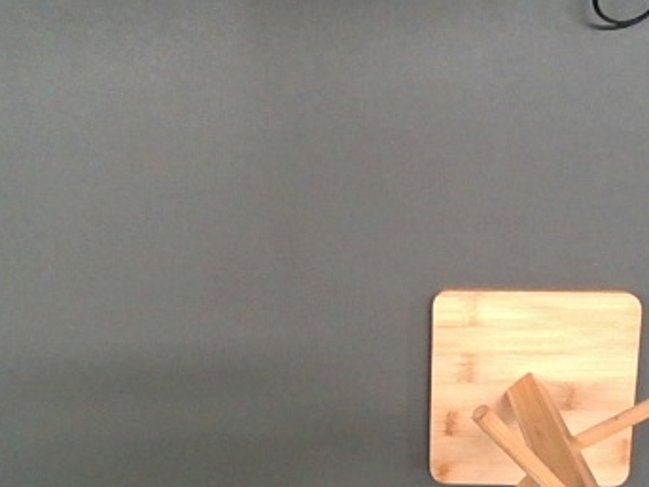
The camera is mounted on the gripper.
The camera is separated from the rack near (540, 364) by 0.568 metres.
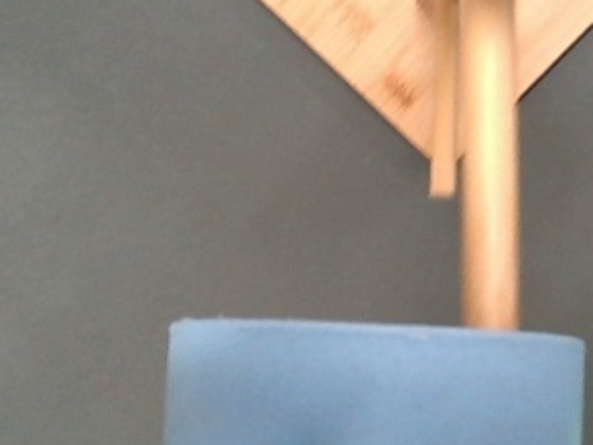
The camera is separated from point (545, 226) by 0.468 metres.
